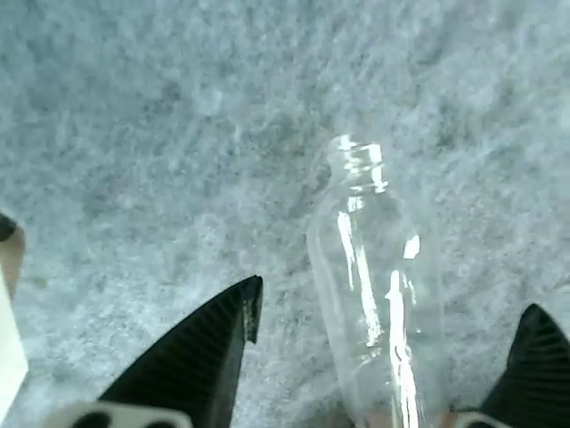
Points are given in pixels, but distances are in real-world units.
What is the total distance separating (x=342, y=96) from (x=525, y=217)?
0.319 feet

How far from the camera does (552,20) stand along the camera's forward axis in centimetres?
13.4

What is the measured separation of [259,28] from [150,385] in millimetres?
97

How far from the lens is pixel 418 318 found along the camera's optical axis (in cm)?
17.9

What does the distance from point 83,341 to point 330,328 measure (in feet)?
0.310

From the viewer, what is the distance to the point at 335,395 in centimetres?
18.8

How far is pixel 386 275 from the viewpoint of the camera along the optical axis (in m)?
0.165

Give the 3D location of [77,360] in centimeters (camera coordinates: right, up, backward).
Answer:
(-8.0, -5.4, -14.8)

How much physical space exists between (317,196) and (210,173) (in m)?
0.038

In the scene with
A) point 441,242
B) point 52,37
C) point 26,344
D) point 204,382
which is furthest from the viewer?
point 441,242

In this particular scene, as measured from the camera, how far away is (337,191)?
0.472 feet

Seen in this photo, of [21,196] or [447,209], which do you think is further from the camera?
[447,209]

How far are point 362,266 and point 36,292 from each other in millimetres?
116

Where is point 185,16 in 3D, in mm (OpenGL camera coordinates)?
(-30, 55, -112)

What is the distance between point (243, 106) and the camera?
0.125m

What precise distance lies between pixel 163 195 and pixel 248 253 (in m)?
0.036

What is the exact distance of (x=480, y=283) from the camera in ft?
0.586

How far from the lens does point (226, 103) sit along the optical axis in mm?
123

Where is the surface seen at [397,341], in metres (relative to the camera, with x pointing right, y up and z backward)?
(0.046, -0.057, -0.182)

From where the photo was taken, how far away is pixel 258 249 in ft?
0.479

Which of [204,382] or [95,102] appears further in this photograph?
[95,102]

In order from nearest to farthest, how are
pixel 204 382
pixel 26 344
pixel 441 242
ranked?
pixel 204 382 → pixel 26 344 → pixel 441 242

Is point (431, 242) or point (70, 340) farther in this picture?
point (431, 242)
